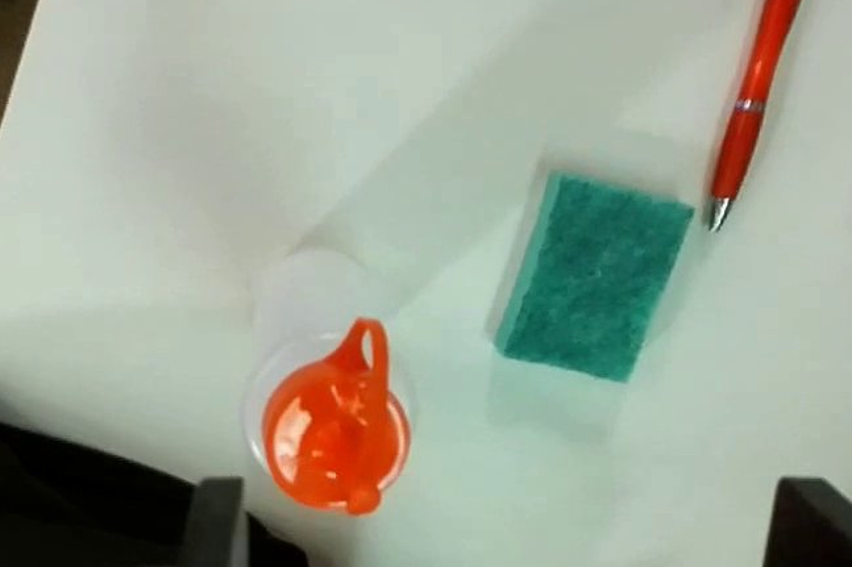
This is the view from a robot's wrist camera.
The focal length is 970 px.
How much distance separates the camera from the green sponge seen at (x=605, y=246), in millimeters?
414 mm
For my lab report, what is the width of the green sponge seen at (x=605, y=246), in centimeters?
6.3 cm
